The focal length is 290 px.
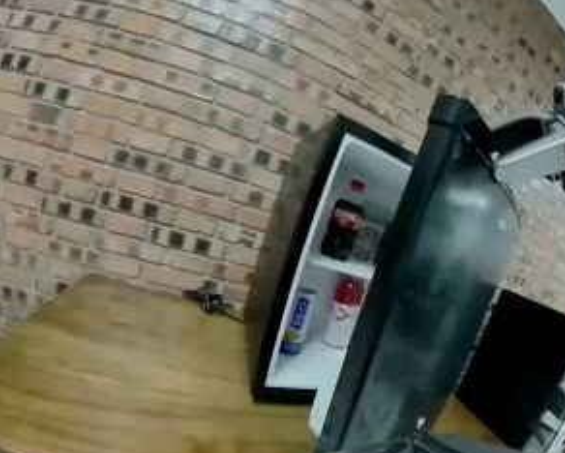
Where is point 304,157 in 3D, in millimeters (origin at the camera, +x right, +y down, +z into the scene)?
(37, -126, 557)

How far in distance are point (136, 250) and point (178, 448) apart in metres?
0.68

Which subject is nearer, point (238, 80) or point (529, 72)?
point (238, 80)

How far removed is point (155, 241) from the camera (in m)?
0.93

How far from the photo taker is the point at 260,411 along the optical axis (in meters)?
0.46

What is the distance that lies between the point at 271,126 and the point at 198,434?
806 millimetres

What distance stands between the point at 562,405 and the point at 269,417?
119.1 cm

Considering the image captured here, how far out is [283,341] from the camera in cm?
56.1

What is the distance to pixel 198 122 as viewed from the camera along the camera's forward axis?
0.90 meters

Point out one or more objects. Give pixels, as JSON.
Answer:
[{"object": "door", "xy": [428, 285]}]

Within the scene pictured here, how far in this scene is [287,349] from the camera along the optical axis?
0.56 m

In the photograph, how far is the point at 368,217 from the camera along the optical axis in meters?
0.67

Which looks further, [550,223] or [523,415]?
[550,223]

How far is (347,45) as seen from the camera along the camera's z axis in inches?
35.79

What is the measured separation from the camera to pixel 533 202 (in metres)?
1.09

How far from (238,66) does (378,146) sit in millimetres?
634

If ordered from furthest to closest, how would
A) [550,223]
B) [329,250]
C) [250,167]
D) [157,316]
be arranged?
[550,223], [250,167], [157,316], [329,250]

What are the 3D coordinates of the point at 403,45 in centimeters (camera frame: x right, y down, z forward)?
(36.4, -65.5, 92.3)
